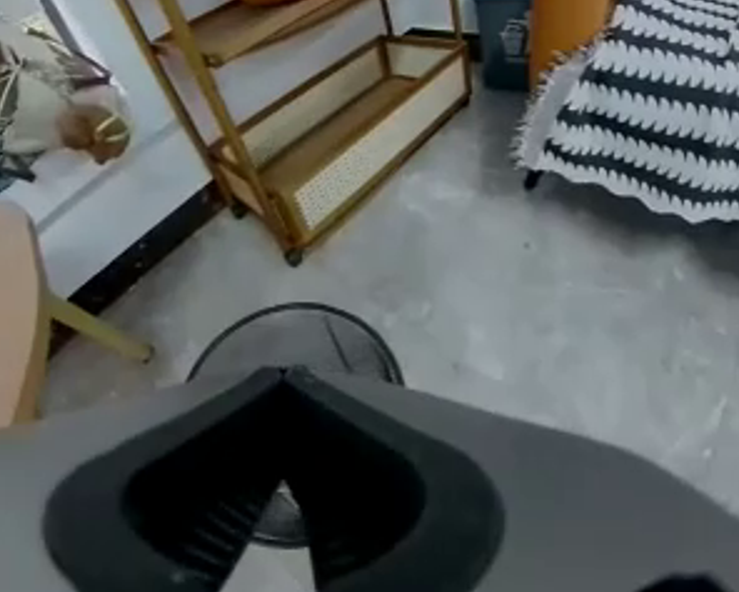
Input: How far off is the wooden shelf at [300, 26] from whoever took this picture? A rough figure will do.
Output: 47 centimeters
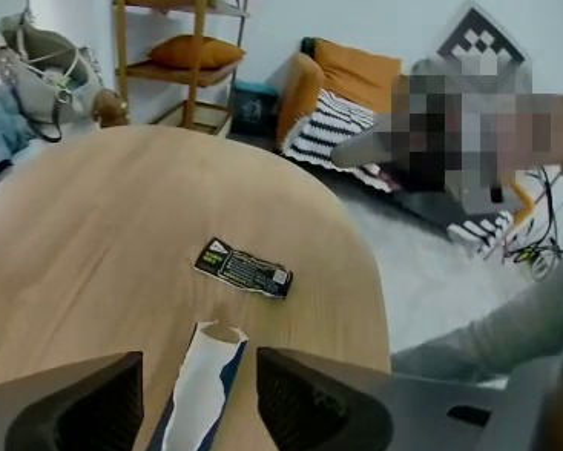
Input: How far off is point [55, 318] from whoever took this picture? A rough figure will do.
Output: 11 centimeters
